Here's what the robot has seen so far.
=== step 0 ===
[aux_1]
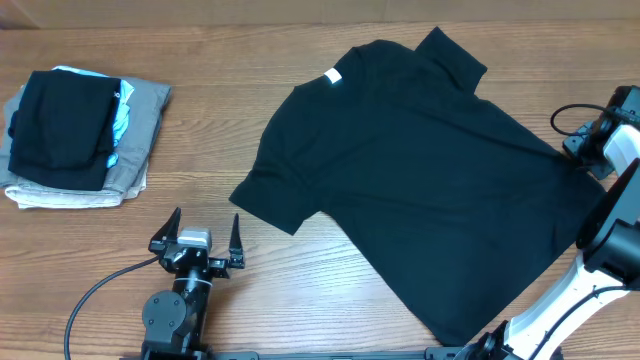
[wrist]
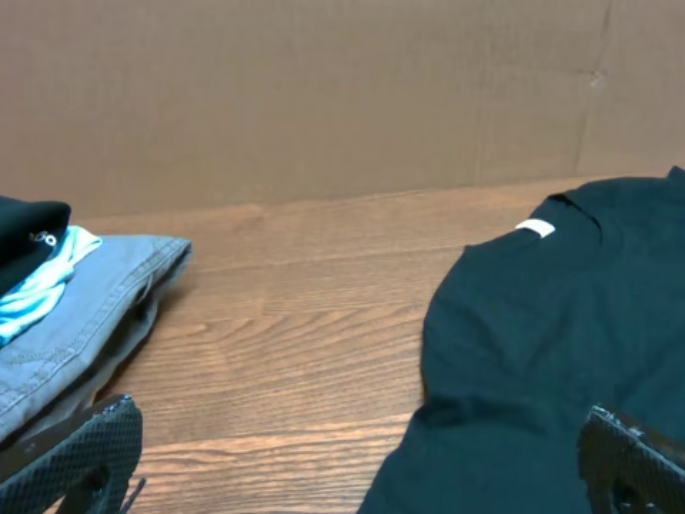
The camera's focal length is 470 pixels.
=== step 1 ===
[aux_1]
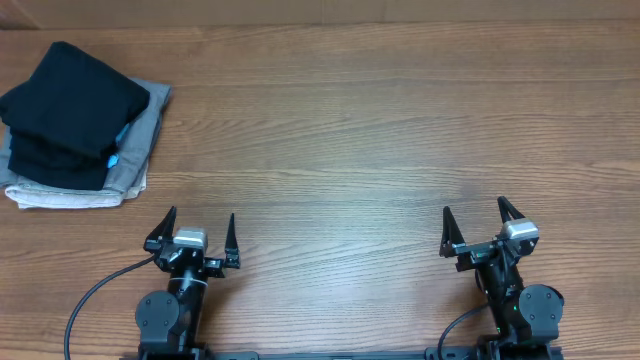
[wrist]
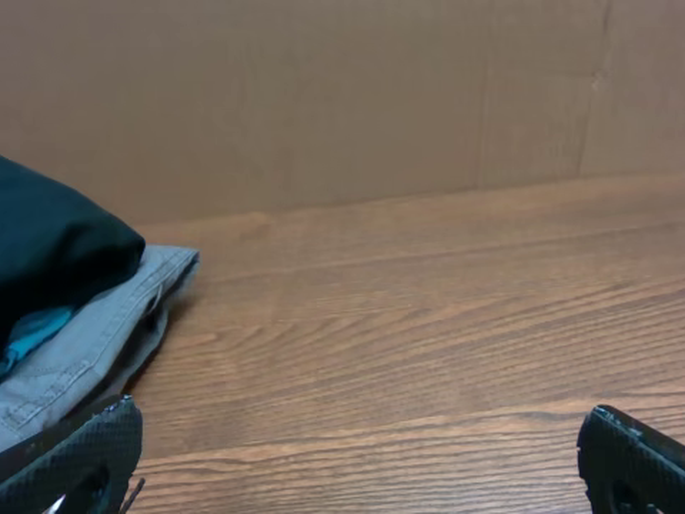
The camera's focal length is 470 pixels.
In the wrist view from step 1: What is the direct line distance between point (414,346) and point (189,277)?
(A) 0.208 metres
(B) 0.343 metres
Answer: (A) 0.208 metres
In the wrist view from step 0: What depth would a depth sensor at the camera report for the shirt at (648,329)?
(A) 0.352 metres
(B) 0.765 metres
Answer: (A) 0.352 metres
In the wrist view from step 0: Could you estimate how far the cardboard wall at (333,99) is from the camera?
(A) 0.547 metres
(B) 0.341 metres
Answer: (A) 0.547 metres
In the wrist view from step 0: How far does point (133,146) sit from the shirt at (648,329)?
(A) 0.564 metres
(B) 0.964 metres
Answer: (A) 0.564 metres
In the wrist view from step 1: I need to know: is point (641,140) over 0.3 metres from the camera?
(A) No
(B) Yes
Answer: (B) Yes
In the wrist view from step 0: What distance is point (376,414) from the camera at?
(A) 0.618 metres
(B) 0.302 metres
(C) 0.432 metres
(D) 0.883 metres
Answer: (B) 0.302 metres
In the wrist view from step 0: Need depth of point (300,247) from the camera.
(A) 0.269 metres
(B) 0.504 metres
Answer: (B) 0.504 metres
